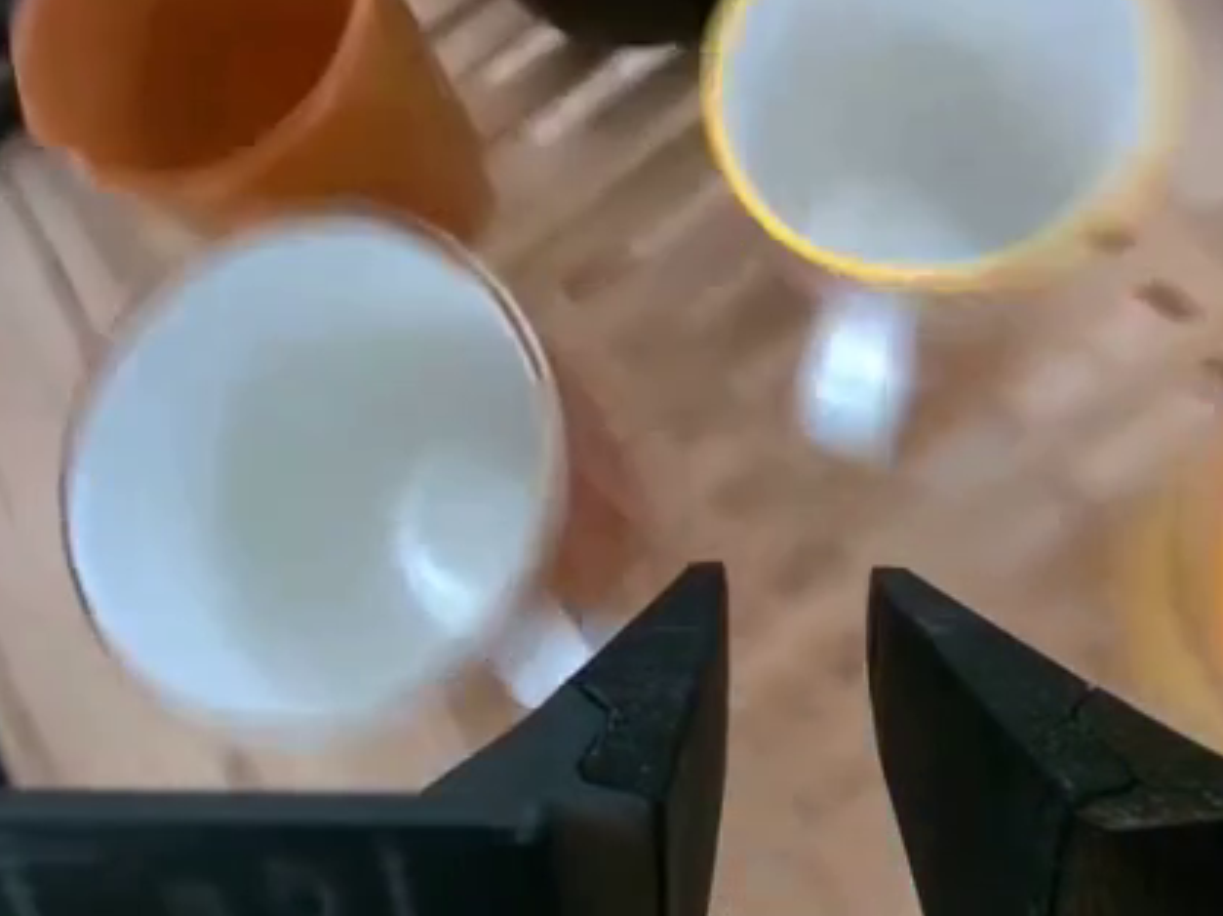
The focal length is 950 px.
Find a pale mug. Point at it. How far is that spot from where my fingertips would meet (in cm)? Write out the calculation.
Where the fingertips would meet: at (808, 606), depth: about 10.9 cm
Pale mug: at (215, 487), depth: about 18.1 cm
Ahead = object depth - fingertip depth = 18.1 - 10.9 = 7.2 cm
Right of the fingertips: about -10.7 cm
Down from the fingertips: about -1.0 cm
Distance = sqrt(ahead^2 + right^2 + down^2) = sqrt(7.2^2 + (-10.7)^2 + (-1.0)^2) = 12.9 cm
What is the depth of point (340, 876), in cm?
3.4
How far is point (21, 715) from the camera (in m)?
0.503
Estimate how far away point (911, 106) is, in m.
0.200
